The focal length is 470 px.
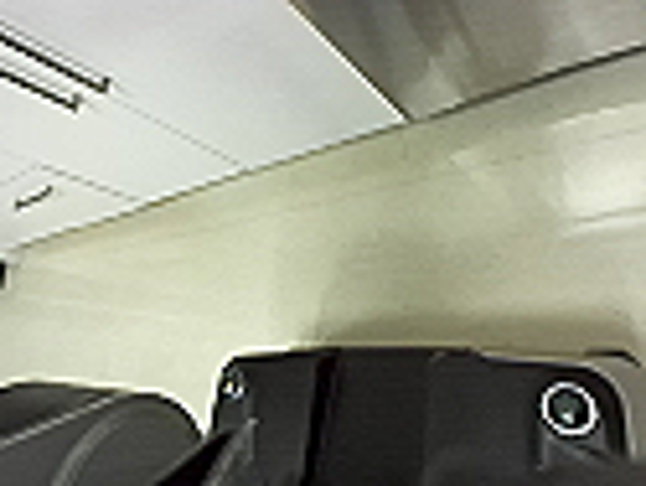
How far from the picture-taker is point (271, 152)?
1140 mm

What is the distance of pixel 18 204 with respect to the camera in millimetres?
1560

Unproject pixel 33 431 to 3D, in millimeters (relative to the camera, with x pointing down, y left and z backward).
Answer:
(107, 164, -265)

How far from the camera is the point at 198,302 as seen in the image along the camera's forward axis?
4.554ft

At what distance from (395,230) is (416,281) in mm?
131

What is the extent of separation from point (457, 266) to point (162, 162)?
794 millimetres

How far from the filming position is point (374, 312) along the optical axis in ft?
3.331

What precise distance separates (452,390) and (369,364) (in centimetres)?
17.1

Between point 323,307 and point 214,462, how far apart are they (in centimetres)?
97.5

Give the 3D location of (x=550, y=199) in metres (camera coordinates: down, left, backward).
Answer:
(-0.082, -0.421, -0.862)

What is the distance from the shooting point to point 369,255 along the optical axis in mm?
1064

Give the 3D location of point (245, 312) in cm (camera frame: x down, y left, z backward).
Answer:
(18.9, 20.8, -125.9)

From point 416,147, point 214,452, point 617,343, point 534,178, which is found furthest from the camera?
point 416,147

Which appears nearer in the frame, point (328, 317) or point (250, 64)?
point (250, 64)

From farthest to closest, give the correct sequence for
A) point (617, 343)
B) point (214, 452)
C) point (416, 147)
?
point (416, 147) > point (617, 343) > point (214, 452)

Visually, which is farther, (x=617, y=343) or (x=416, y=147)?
(x=416, y=147)

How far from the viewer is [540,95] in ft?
2.999

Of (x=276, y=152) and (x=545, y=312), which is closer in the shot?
(x=545, y=312)

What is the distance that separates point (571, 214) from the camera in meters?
0.836

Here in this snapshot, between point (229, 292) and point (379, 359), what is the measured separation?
2.227ft

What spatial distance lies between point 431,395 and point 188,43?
0.684 metres

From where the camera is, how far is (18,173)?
1.331m

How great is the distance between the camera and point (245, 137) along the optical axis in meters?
1.068
